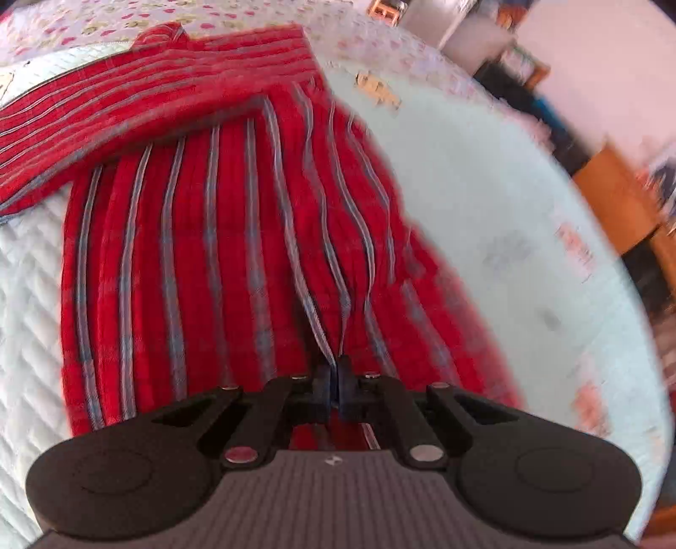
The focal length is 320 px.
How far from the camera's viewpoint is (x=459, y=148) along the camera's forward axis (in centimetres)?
46.5

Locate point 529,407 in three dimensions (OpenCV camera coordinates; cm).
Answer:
(17.0, 10.4, 22.4)

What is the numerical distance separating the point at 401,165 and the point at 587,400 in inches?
14.12

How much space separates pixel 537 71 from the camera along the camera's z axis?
1.38m

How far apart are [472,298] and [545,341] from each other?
0.12 meters

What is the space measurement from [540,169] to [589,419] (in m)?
0.66

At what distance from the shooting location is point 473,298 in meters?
0.27

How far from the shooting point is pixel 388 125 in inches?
15.54

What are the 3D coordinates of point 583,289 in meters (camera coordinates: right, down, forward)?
(0.410, 0.001, 0.402)

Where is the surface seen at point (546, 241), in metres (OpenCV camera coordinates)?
(0.335, -0.074, 0.416)

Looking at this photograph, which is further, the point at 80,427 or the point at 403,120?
the point at 403,120

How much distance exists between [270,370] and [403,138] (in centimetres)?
36.5

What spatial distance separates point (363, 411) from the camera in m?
0.10

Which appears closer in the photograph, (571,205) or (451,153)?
(451,153)

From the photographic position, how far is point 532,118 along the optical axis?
140.6cm

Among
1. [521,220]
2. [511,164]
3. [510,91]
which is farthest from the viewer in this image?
[510,91]

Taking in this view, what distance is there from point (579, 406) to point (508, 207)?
0.979ft

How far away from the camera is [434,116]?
0.51m

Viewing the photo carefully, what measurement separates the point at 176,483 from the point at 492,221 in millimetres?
408

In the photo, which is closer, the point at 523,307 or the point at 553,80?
the point at 523,307

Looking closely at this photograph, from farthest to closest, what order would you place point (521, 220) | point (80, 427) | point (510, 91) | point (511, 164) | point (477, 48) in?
point (477, 48) → point (510, 91) → point (511, 164) → point (521, 220) → point (80, 427)

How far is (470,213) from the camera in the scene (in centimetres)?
34.8

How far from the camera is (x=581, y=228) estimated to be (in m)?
0.57
